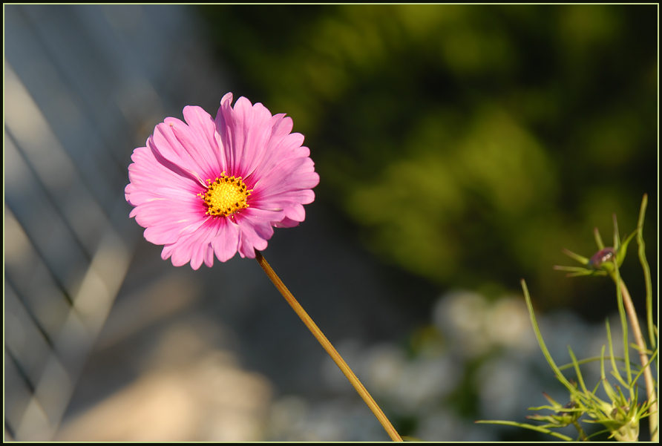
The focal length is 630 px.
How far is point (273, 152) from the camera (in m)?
0.245
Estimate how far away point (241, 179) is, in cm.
24.9
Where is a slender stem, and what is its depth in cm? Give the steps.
Pixel: (328, 347)
Edges: (255, 252), (401, 441)
Span in pixels = √((401 - 255)² + (441 - 252)²) = 239 px
True span ≈ 8.2 cm
Depth = focal length · true span / span in pixels = 630 · 8.2 / 239 = 21.6 cm
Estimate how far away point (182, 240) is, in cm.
24.6
